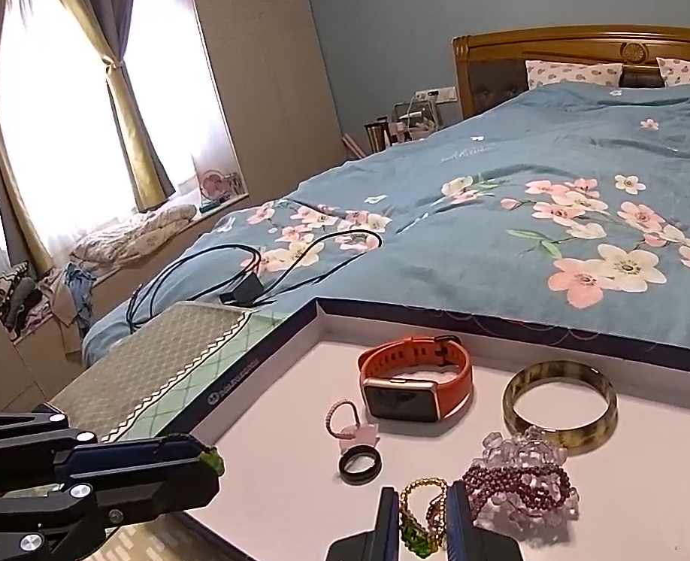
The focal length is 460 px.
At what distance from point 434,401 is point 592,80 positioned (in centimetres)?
194.9

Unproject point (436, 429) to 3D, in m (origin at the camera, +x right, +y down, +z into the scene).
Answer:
(0.048, 0.079, 0.233)

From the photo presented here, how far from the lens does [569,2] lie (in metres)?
1.726

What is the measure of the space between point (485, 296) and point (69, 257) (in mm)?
2227

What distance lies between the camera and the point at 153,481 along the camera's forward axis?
0.136 m

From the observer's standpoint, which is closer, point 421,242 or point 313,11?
point 421,242

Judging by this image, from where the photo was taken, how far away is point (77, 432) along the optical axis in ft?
0.513

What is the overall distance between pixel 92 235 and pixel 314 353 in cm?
226.1

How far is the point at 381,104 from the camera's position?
106.84 inches

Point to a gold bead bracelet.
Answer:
[422, 514]

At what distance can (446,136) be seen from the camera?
155.5cm

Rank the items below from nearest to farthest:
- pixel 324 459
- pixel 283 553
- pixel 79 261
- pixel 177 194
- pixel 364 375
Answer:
pixel 283 553 → pixel 324 459 → pixel 364 375 → pixel 79 261 → pixel 177 194

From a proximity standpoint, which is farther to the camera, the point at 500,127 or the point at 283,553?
the point at 500,127

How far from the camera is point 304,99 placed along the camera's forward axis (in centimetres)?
274.5

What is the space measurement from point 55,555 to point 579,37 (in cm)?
232.3

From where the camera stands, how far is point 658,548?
5.12 inches

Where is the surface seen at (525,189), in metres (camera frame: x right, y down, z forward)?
(0.278, -0.154, 0.688)

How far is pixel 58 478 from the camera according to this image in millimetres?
137
